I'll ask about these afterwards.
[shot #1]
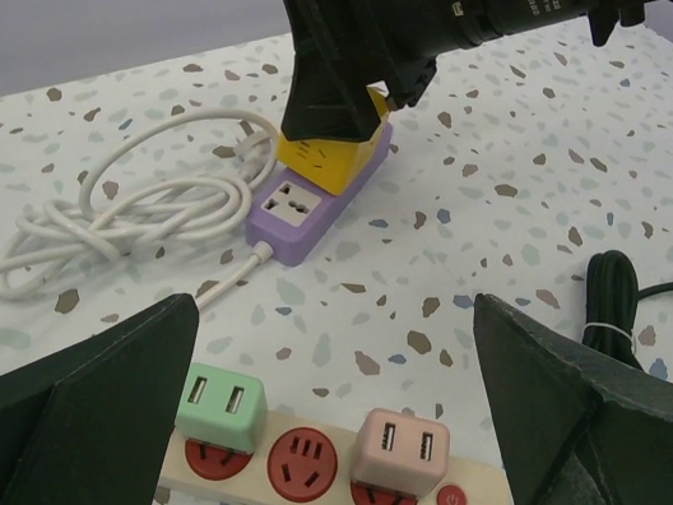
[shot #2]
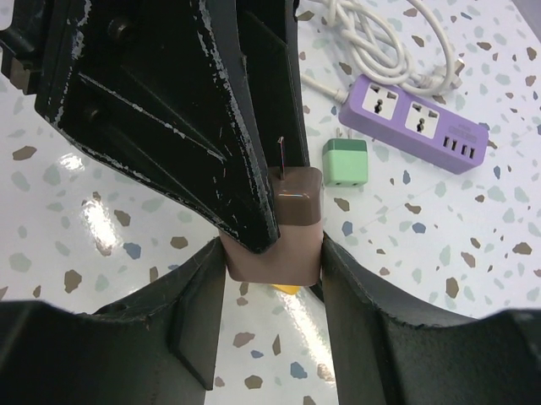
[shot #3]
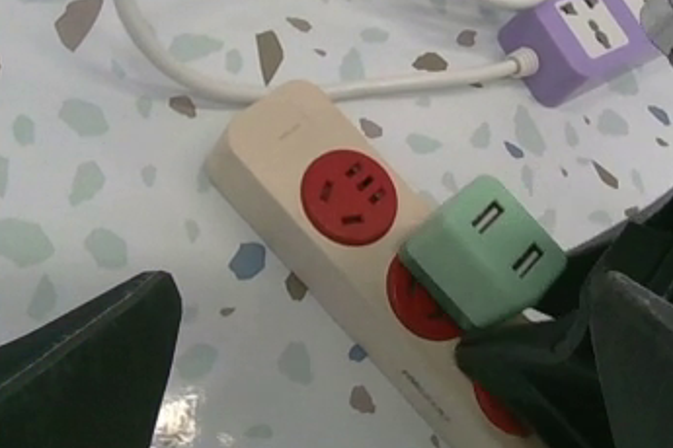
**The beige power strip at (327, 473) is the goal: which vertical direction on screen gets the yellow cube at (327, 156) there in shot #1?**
down

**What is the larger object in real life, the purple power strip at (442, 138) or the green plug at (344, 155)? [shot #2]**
purple power strip

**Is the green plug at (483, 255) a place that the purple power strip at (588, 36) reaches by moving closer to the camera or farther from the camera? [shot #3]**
closer

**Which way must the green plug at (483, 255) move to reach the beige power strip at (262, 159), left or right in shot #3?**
left

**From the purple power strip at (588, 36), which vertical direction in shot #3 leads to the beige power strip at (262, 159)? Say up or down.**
down

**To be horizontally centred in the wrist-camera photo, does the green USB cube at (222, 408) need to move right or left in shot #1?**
right

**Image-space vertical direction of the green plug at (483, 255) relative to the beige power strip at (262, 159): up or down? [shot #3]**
down

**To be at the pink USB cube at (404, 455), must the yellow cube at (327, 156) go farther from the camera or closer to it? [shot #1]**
closer

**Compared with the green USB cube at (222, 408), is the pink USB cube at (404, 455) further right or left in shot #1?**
right

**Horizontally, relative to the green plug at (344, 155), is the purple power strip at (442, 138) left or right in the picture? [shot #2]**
right

